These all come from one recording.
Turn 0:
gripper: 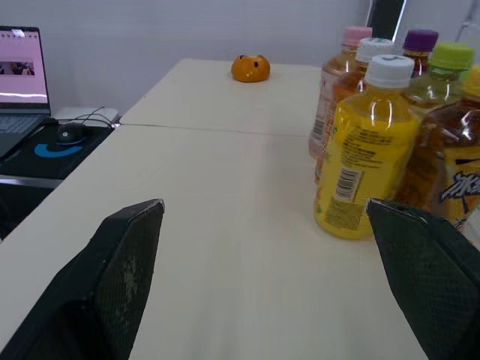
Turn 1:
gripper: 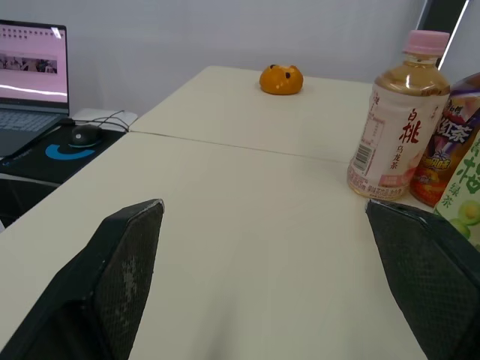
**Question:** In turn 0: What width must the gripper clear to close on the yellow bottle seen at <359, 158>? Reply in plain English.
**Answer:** The span of the yellow bottle seen at <359, 158> from edge to edge is 6.1 cm.

